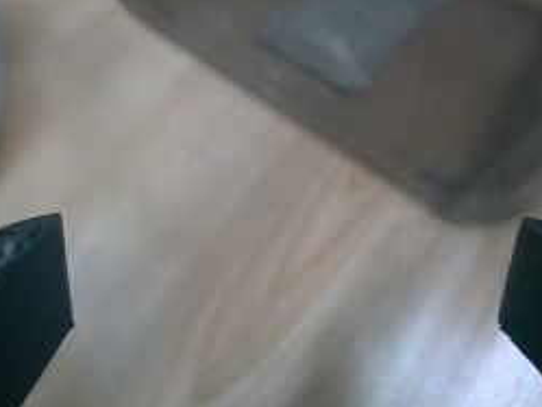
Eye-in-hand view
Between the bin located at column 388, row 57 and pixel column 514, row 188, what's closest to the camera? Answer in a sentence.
Between the bin located at column 388, row 57 and pixel column 514, row 188, the lens is nearest to pixel column 514, row 188.
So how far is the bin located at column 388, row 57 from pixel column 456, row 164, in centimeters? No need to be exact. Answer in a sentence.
Taking depth into account, the bin located at column 388, row 57 and pixel column 456, row 164 are 6 cm apart.
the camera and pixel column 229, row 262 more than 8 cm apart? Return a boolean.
true
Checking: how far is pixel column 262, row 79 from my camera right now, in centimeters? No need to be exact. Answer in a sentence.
Pixel column 262, row 79 appears at a camera distance of 19 cm.
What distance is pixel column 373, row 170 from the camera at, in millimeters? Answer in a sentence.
Pixel column 373, row 170 appears at a camera distance of 175 mm.
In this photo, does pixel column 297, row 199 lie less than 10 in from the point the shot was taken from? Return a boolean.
true
